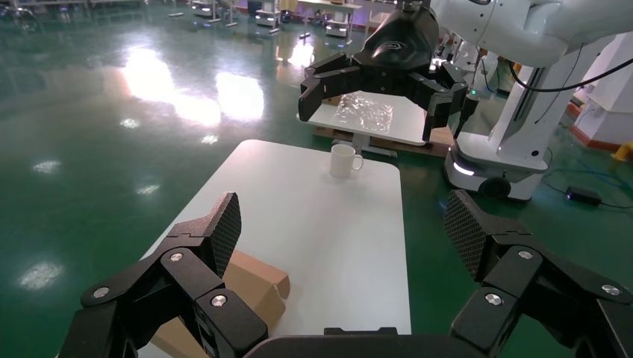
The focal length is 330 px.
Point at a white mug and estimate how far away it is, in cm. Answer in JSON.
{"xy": [342, 159], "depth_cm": 84.9}
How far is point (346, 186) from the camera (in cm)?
86.0
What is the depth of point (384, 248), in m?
0.69
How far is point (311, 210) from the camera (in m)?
0.77
